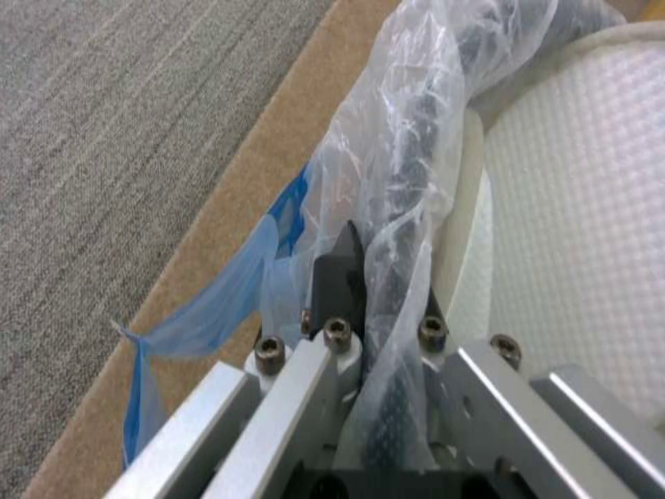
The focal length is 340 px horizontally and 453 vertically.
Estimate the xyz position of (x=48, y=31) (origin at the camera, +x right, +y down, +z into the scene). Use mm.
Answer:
(-432, -251, 511)

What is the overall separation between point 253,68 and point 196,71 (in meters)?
0.087

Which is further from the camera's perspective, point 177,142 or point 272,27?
point 272,27

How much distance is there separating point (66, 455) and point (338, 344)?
0.361 m

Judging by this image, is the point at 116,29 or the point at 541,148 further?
the point at 116,29

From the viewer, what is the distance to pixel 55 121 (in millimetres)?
455

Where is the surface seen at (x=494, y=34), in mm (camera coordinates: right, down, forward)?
(61, -61, 126)

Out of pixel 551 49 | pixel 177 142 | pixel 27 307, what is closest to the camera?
pixel 551 49

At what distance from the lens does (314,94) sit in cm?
52.3

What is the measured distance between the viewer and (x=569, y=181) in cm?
14.3

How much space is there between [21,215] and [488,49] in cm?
51.2

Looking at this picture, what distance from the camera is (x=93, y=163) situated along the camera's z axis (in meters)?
0.439

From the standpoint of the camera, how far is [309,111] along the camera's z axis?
0.510 metres

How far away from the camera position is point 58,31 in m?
0.514

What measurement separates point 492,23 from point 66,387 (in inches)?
17.01

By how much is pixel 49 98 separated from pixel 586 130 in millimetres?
609

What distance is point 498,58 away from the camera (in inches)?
5.14

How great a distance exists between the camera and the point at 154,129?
0.470 m

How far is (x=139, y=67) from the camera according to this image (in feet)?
1.662

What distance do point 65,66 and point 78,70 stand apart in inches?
0.76

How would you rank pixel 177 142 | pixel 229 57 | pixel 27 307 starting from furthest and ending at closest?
pixel 229 57
pixel 177 142
pixel 27 307

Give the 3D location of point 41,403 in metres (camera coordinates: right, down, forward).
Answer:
(-0.291, 0.114, 0.335)
